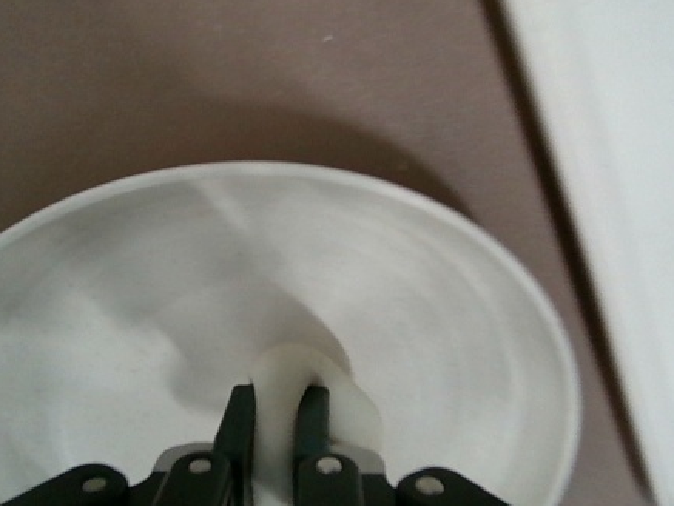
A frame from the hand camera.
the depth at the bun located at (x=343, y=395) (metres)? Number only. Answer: 0.178
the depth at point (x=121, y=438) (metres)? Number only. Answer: 0.189
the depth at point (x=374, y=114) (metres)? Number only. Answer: 0.157
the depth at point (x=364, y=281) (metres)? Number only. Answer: 0.173
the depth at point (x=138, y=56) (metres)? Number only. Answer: 0.141
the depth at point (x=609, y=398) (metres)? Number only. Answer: 0.219
